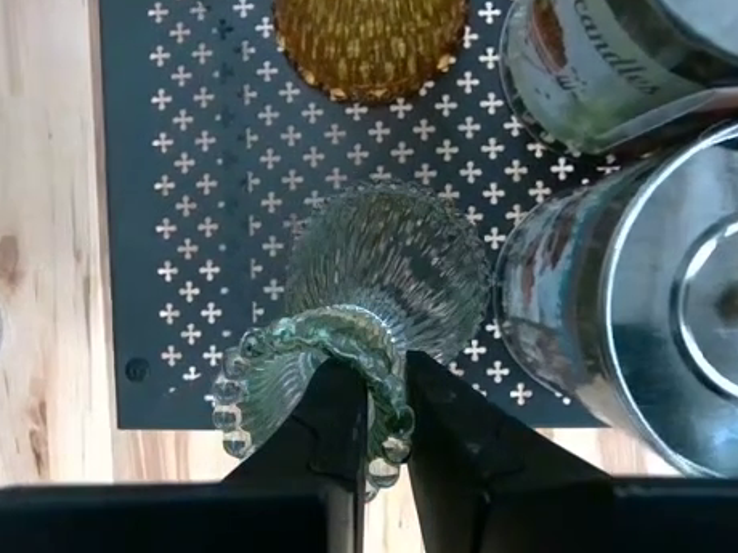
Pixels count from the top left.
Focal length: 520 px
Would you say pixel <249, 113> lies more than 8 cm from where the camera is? Yes.
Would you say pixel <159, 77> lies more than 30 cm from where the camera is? No.
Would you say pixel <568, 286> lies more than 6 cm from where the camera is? Yes.
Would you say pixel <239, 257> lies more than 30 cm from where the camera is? No.
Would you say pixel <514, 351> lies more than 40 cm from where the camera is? No.
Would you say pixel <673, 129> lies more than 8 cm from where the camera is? Yes.
